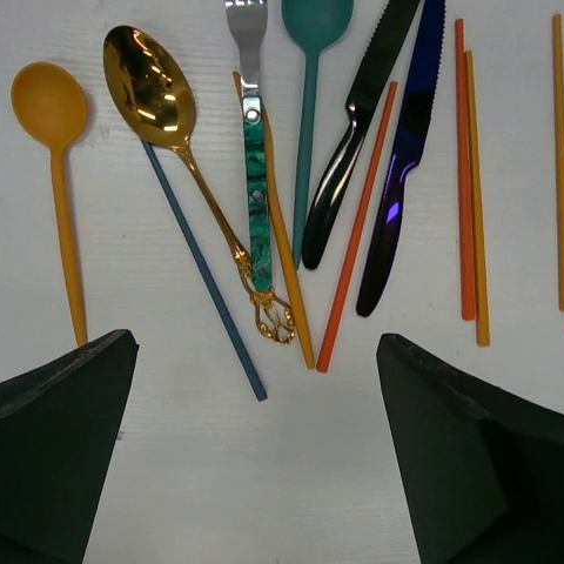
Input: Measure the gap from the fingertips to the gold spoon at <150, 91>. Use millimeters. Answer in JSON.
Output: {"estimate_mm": 172}
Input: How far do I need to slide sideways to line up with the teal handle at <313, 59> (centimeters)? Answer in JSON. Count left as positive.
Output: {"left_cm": -2.8}
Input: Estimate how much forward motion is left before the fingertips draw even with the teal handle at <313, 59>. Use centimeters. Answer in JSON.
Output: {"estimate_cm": 19.6}
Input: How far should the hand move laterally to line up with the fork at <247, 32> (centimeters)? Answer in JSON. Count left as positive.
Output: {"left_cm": 1.1}
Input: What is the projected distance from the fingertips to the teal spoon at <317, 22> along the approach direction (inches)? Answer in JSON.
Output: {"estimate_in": 8.0}
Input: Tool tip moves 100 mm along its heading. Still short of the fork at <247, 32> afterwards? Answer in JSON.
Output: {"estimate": true}
